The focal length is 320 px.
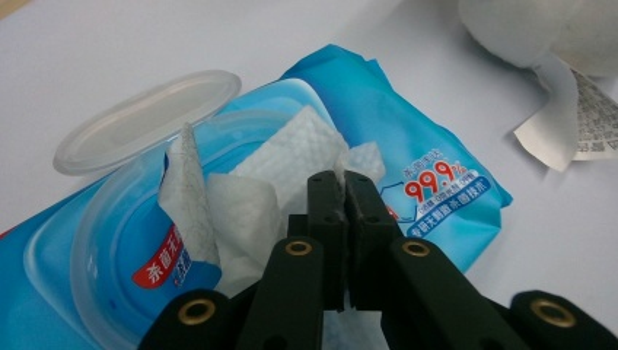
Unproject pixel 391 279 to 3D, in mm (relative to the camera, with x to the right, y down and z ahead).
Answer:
(18, 23, 71)

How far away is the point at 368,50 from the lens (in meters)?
0.231

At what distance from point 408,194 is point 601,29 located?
15.5 centimetres

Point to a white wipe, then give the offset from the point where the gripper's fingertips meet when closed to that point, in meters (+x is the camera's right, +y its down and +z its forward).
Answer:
[292, 171], offset (-0.015, -0.009, -0.012)

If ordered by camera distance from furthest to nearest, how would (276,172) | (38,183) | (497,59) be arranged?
1. (497,59)
2. (38,183)
3. (276,172)

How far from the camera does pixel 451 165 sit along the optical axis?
123 millimetres

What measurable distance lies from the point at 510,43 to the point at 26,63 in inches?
13.42

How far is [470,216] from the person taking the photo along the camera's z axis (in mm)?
119

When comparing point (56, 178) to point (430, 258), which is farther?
point (56, 178)

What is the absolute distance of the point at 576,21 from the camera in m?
0.172

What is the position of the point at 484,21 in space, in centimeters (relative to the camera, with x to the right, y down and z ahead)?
(11.4, -10.1, 20.5)

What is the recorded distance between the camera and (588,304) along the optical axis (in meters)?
0.161

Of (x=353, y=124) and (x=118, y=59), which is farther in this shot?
(x=118, y=59)

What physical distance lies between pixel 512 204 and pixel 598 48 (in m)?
0.101

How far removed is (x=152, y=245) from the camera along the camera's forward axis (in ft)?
0.384

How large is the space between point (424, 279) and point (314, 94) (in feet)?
0.298

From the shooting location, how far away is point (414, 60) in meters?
0.227

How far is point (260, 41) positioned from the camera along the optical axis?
23.6cm
